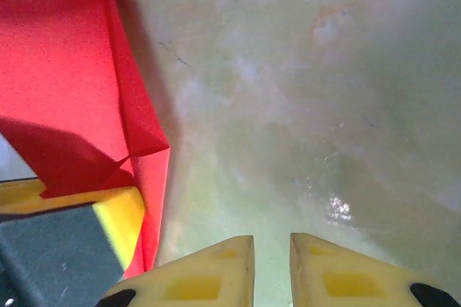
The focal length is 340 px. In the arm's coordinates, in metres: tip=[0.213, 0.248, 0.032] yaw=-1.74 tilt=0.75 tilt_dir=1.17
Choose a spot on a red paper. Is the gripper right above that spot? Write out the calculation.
Red paper: pixel (66, 97)
Where the gripper would land: (316, 217)
Error right in the image: about -0.117 m
Error up in the image: about 0.030 m
Image right, in the arm's axes = (cos(yaw), sin(yaw)) = (cos(-1.74), sin(-1.74)) = (-0.168, -0.986)
Image up, in the arm's axes = (-sin(yaw), cos(yaw)) = (0.986, -0.168)
Move = error right * image right + error up * image up = -0.117 * (-0.168, -0.986) + 0.030 * (0.986, -0.168) = (0.049, 0.110) m
Goal = tip + move = (0.213, 0.248) + (0.049, 0.110) = (0.262, 0.358) m
Length of the move = sqrt(0.049^2 + 0.110^2) = 0.120 m
Lined up (within 0.02 m)? 0.120 >= 0.02, so no
